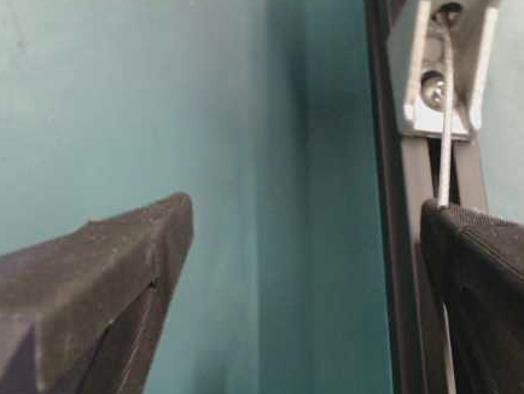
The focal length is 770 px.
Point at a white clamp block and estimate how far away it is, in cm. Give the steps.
Pixel: (414, 44)
Endpoints: (388, 43), (488, 61)
Size in pixels = √((488 - 388)² + (61 - 43)²) = 102 px
Physical size ≈ 2.5 cm
Distance = focal length · physical size / size in pixels = 770 · 2.5 / 102 = 18.9 cm
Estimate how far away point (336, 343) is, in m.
0.191
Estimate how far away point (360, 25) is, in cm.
24.2
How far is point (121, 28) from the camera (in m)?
0.221
